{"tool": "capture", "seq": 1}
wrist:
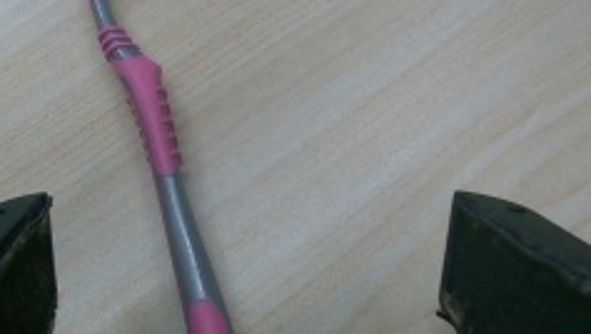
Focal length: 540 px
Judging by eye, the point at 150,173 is 14 cm from the camera.
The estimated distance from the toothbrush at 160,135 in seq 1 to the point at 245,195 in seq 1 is 3 cm.
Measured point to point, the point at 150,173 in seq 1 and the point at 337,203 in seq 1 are 5 cm apart.
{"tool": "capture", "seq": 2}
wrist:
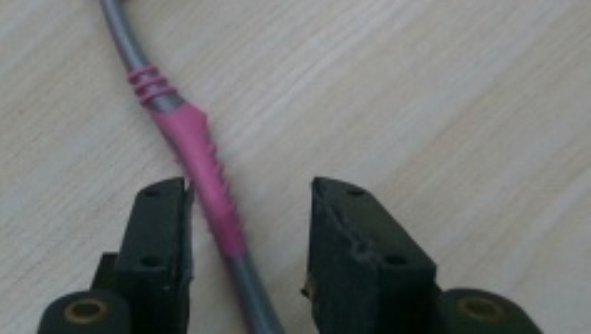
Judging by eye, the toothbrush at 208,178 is 13 cm from the camera.
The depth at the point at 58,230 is 13 cm.
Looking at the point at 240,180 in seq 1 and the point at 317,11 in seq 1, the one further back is the point at 317,11 in seq 1.
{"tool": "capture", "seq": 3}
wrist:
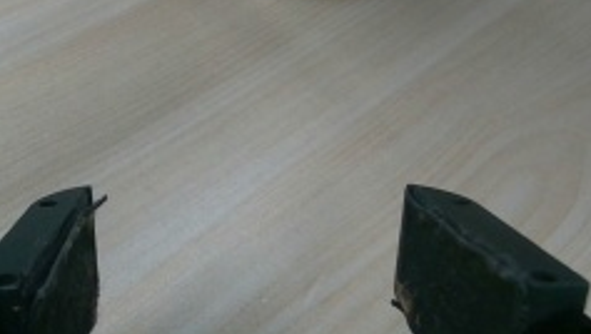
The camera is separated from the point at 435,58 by 20 cm.
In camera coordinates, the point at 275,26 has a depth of 19 cm.
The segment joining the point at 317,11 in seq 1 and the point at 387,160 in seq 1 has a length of 5 cm.
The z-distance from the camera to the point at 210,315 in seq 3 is 13 cm.
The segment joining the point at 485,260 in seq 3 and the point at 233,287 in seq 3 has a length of 7 cm.
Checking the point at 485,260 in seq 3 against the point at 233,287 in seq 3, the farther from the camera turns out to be the point at 233,287 in seq 3.
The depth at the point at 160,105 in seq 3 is 16 cm.
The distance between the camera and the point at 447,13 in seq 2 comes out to 14 cm.
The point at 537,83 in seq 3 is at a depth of 20 cm.
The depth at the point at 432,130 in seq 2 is 14 cm.
